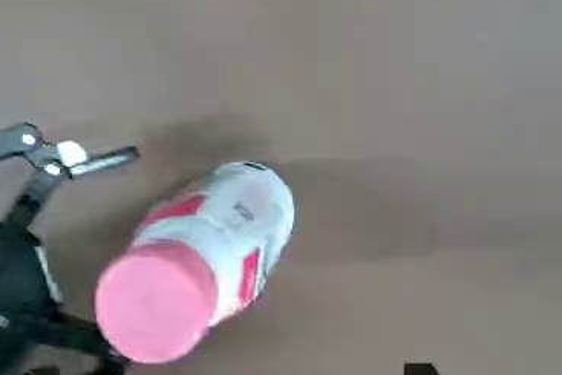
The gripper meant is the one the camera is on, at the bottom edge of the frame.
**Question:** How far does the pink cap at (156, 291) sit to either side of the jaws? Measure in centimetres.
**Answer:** left 3.0

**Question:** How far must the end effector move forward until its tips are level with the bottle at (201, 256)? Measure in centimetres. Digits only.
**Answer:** 6.1

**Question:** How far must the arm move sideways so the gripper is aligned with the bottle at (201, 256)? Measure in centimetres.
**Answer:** left 1.7

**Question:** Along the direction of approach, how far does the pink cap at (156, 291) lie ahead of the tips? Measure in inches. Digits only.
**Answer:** 1.8

